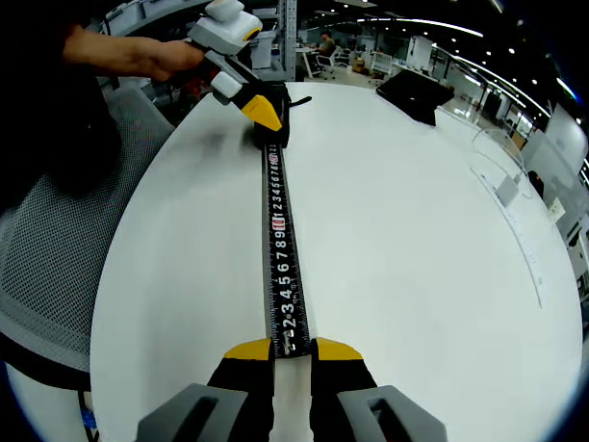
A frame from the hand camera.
how much farther the point at (157, 126) is than the point at (150, 383) (mm) = 215
sensor-to-point at (331, 223) distance (mm) = 185
viewer distance to the point at (441, 315) (mm) = 130
Distance (the point at (331, 223), the point at (157, 126)) (mm) = 377
the point at (303, 64)/the point at (240, 259) closer to camera = point at (240, 259)
viewer distance to the point at (147, 302) (mm) = 130
